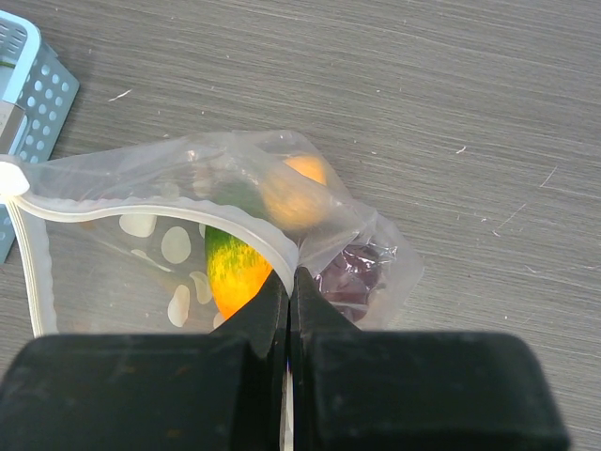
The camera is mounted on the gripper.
1. Compare point (477, 243) with point (50, 419): which one is closer to the camera?
Point (50, 419)
2. Order point (315, 306) and point (555, 162) by distance to the camera: which is closest?
Point (315, 306)
3. Length of the straight line joining point (555, 162) and point (383, 386)?
About 43.0 cm
4. Where along the depth axis is point (60, 287), counting from the camera?
About 34.2 cm
